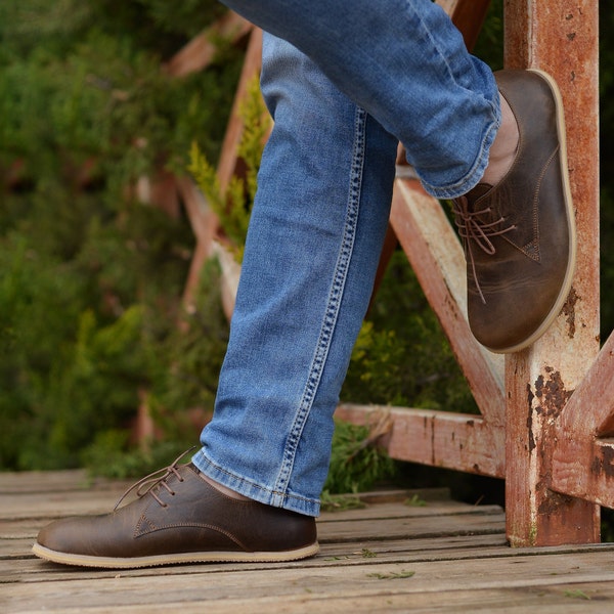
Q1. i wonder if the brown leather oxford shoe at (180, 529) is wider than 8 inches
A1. Nope

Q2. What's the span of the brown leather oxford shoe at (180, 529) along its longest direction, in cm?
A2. Approx. 28.5 centimetres

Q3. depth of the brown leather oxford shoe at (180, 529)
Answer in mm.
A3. Approx. 1418 millimetres

